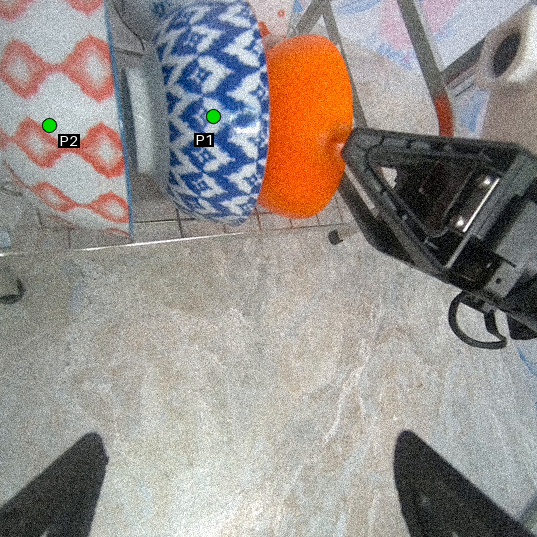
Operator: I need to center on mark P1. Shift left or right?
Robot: Left
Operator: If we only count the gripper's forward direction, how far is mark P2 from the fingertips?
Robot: 4.9 centimetres
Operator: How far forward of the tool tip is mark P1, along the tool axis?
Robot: 8.6 centimetres
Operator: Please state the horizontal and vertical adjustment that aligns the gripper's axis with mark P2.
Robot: 6.7 centimetres left; 8.4 centimetres up
